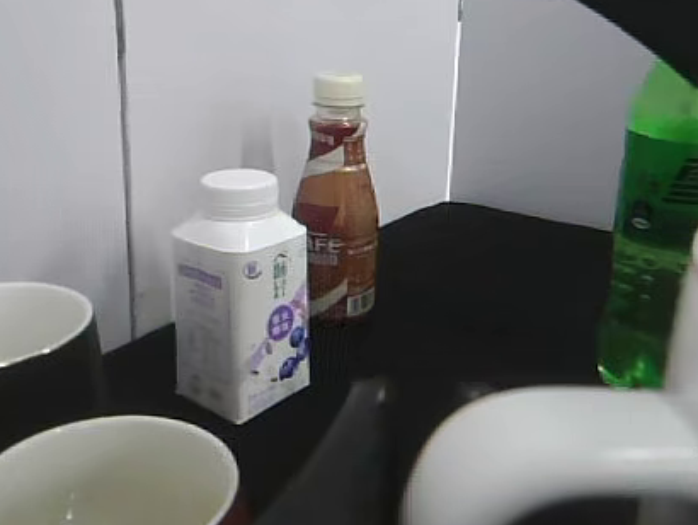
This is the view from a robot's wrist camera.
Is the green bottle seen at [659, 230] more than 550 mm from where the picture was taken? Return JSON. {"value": false}
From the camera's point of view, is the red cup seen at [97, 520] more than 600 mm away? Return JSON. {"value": false}
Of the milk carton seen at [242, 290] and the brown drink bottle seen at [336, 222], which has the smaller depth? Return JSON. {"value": "milk carton"}
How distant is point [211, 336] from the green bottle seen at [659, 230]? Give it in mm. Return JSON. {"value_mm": 248}
